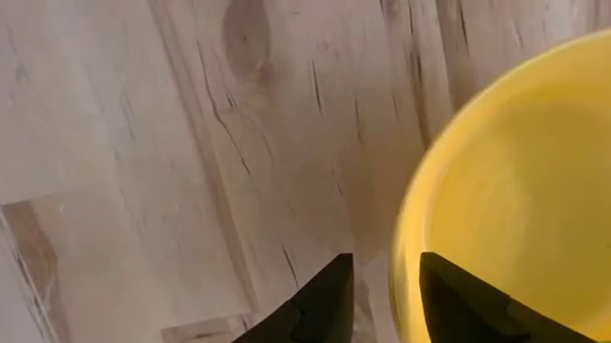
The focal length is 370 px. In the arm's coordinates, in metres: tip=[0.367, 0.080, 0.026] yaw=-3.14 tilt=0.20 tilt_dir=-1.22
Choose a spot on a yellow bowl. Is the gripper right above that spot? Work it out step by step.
Yellow bowl: at (559, 195)
Going straight down, the gripper lands at: (386, 236)
Offset right in the image ≈ 0.065 m
Offset up in the image ≈ 0.017 m
Image right, in the arm's axes = (cos(yaw), sin(yaw)) = (cos(-3.14), sin(-3.14)) = (-1.000, -0.002)
Image up, in the arm's axes = (-sin(yaw), cos(yaw)) = (0.002, -1.000)
Move = offset right * image right + offset up * image up = 0.065 * (-1.000, -0.002) + 0.017 * (0.002, -1.000) = (-0.065, -0.017) m
Goal = tip + move = (0.367, 0.080) + (-0.065, -0.017) = (0.302, 0.063) m
Distance to move = sqrt((-0.065)^2 + (-0.017)^2) = 0.067 m
Lined up (within 0.02 m)? 0.067 >= 0.02, so no
